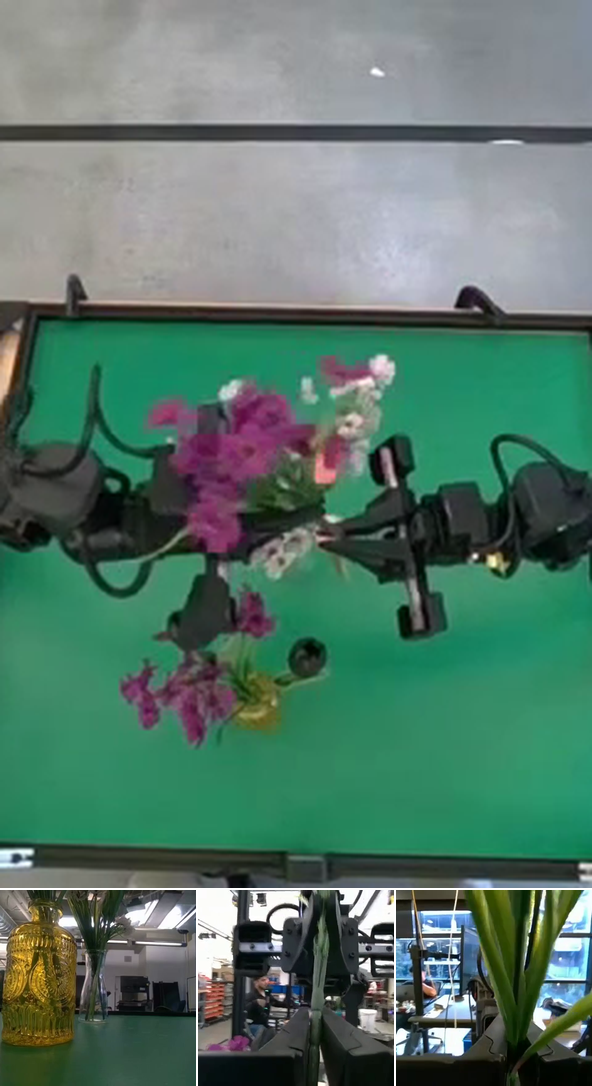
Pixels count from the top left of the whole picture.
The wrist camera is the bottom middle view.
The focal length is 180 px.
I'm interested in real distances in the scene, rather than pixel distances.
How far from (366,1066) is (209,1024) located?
4909 mm

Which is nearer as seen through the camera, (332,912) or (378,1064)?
(378,1064)

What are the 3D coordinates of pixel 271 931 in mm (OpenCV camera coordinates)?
(-28, -64, 198)

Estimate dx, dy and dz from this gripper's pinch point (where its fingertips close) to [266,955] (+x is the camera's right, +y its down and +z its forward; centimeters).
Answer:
(-4.2, -5.4, 9.0)

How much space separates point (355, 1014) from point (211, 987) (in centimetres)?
451.7

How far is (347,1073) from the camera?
63 mm

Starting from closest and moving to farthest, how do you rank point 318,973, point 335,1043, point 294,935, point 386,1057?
point 386,1057 < point 335,1043 < point 318,973 < point 294,935

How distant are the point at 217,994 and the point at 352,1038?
5021mm

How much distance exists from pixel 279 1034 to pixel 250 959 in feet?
0.48

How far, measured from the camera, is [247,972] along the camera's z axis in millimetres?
203

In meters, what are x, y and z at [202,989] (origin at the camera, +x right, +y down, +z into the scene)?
(-2.226, 0.044, 4.124)

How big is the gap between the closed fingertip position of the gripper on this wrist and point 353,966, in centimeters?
8.3

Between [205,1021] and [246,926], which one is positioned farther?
[205,1021]

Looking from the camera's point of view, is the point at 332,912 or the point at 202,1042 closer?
the point at 332,912

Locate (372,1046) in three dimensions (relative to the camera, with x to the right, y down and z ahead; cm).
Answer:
(2.6, 2.0, 6.1)

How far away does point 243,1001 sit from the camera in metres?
0.57

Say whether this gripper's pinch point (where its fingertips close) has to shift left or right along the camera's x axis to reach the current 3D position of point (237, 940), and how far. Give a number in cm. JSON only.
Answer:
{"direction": "left", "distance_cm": 7.4}

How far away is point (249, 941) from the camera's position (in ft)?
0.65

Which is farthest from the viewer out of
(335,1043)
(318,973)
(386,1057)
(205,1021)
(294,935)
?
(205,1021)

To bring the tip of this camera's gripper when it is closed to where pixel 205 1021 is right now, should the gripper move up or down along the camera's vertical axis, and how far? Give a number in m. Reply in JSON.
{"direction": "down", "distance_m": 0.793}

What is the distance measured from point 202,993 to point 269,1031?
14.734 ft

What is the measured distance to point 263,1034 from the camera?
22.9 cm

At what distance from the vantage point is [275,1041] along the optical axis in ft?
0.21

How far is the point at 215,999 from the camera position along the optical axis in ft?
14.87

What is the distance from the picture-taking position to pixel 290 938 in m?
0.17

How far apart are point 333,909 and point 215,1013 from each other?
4.97 m

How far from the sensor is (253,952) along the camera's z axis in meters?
0.20
